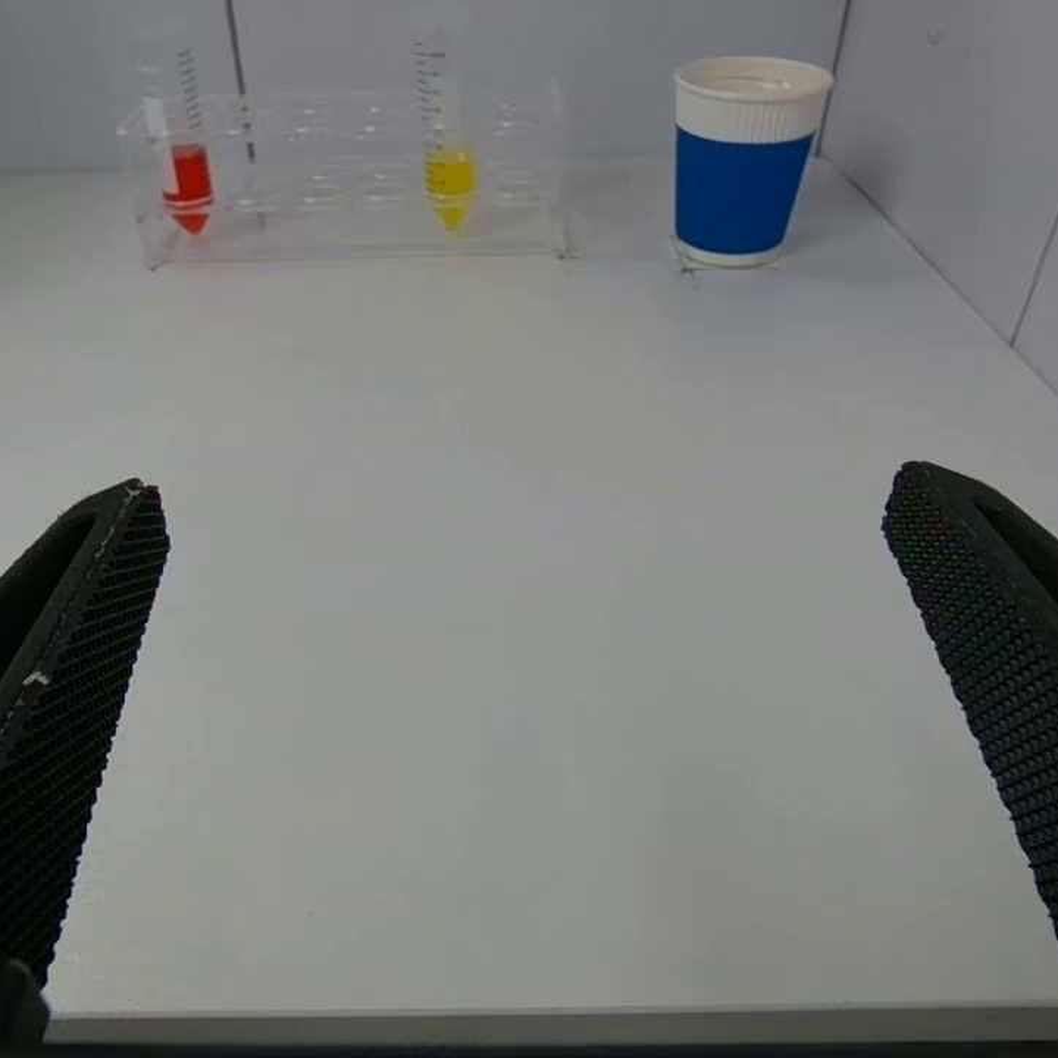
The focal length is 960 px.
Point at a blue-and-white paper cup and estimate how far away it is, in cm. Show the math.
Location: (748, 100)
Edges: (677, 161), (808, 162)
Size in the image = √((808 - 677)² + (162 - 161)²) = 131 px
Real size ≈ 6.3 cm
Depth = focal length · real size / size in the image = 960 · 6.3 / 131 = 46.2 cm
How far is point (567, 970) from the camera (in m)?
0.214
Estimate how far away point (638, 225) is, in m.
0.559
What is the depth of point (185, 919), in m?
0.226
